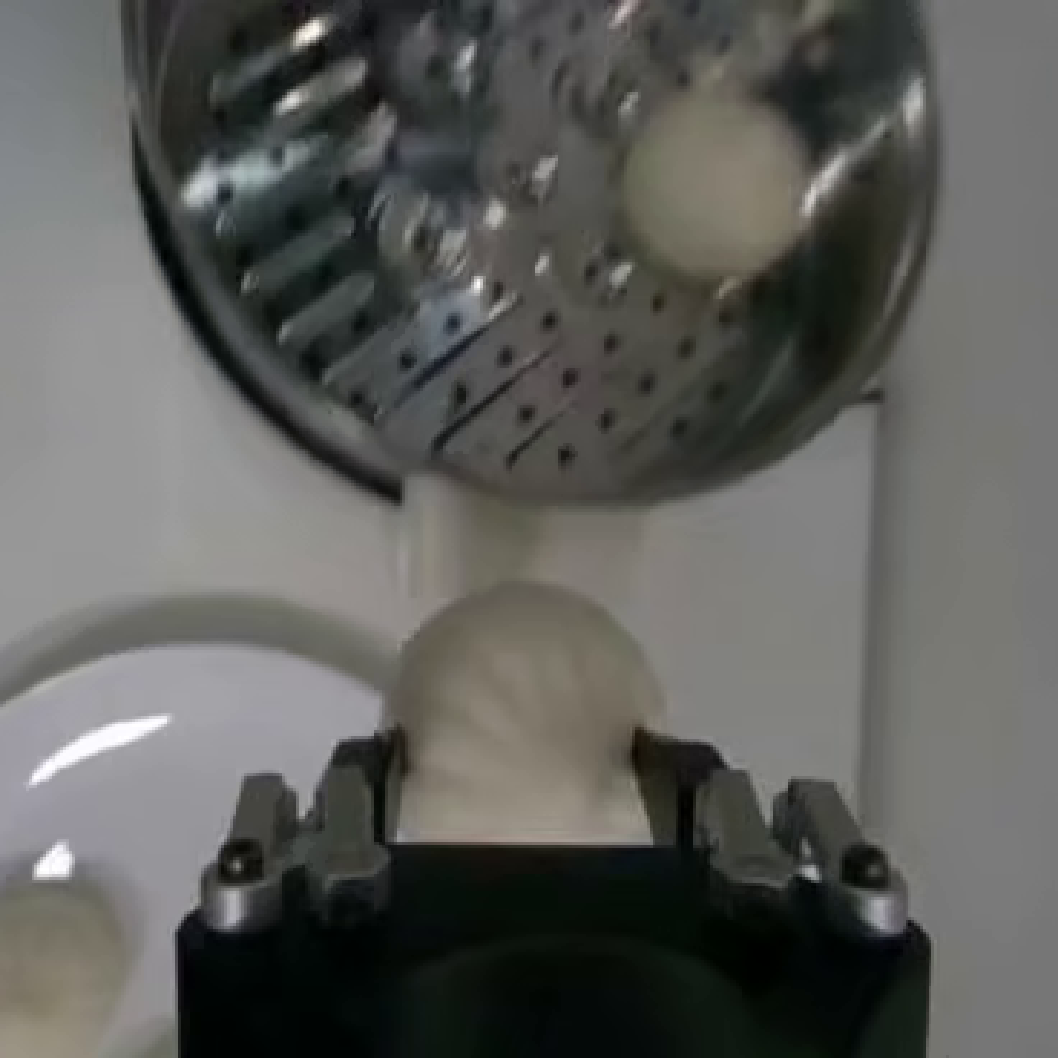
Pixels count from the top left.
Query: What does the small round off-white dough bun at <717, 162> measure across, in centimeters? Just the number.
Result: 7.4
